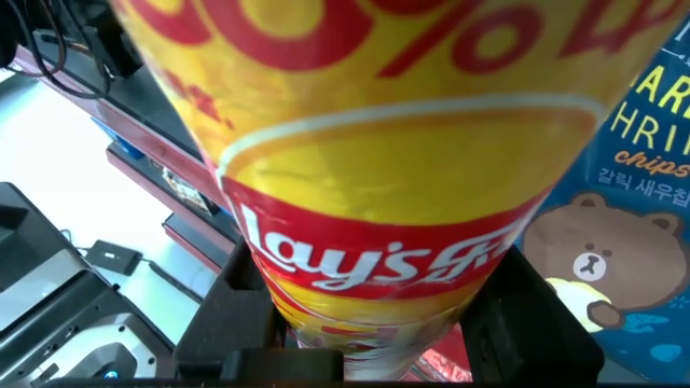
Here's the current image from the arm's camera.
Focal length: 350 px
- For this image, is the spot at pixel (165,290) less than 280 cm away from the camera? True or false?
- True
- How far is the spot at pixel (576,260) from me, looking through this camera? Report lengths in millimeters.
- 200 mm
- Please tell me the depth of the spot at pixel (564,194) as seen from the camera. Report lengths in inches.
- 7.6 in
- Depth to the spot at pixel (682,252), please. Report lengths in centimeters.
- 17.5 cm
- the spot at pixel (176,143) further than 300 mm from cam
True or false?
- True
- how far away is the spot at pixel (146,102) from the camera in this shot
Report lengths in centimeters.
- 45.9 cm
